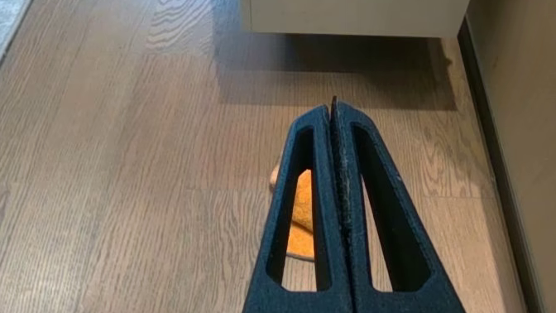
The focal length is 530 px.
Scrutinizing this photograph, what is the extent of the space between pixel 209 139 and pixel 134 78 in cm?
20.9

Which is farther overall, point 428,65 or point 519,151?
point 428,65

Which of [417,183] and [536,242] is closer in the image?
[536,242]

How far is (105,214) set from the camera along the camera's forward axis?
2.731 ft

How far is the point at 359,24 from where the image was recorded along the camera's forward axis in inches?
35.66

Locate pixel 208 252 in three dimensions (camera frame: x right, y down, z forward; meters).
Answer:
(-0.106, 0.141, 0.798)

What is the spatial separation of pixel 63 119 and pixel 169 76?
0.672 ft

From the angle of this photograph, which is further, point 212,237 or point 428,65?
point 428,65

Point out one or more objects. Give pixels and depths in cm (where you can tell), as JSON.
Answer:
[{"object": "cloth", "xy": [302, 212]}, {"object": "floor", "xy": [105, 193], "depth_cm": 85.5}]

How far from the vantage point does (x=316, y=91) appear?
997 millimetres

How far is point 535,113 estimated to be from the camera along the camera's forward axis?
74.1 centimetres

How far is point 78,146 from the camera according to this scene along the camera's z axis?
91.0 cm

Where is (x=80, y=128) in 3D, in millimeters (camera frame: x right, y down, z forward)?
(-349, -50, 931)

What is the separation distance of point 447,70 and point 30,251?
805 mm

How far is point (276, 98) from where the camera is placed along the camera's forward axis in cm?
98.1

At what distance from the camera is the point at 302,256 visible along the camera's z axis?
792 millimetres

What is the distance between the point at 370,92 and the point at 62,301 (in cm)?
62.6

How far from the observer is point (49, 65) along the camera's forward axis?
1.018 m
